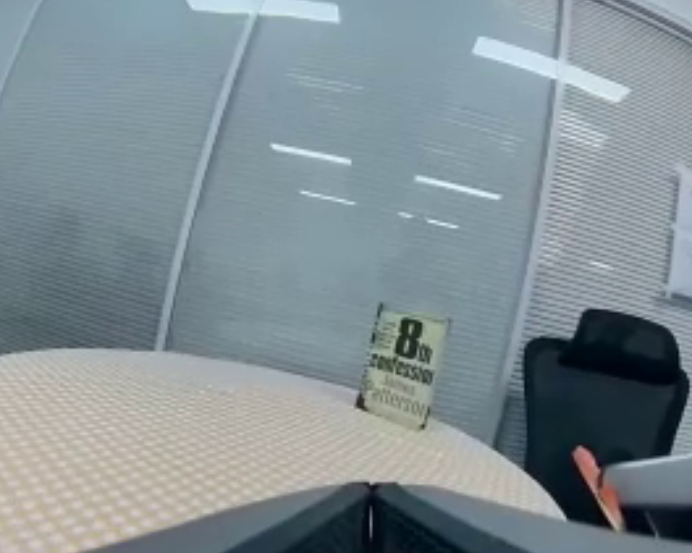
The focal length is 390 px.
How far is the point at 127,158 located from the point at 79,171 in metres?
0.20

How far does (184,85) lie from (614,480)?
151.5 centimetres

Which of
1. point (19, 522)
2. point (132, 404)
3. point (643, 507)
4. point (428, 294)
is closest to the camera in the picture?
point (643, 507)

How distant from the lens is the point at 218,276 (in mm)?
1212

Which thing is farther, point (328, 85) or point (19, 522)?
point (328, 85)

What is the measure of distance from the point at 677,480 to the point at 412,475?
45.8 cm

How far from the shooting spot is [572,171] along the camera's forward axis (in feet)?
3.90

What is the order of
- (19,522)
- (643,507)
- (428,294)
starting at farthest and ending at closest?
(428,294) → (19,522) → (643,507)

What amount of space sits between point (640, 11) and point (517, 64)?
2.244ft

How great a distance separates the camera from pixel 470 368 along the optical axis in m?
1.16

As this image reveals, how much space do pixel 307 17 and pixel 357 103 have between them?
39.6 centimetres

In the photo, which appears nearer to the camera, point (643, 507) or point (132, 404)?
point (643, 507)

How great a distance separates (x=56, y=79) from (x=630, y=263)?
7.340 ft

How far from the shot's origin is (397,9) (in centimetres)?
124.9

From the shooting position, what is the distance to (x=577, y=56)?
3.976ft

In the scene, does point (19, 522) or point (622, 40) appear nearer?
point (19, 522)

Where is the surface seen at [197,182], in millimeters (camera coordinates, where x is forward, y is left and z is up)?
(1224, 478, 307)

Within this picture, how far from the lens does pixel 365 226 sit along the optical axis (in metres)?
1.20

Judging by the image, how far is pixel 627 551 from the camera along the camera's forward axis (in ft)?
0.18

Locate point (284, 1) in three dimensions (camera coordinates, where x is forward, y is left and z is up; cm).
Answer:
(127.0, 22.6, 99.7)

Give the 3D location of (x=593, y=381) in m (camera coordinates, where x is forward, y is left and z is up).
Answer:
(0.954, -0.680, -0.285)

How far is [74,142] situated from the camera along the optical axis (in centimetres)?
126.7

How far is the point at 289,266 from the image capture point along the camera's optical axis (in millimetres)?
1205
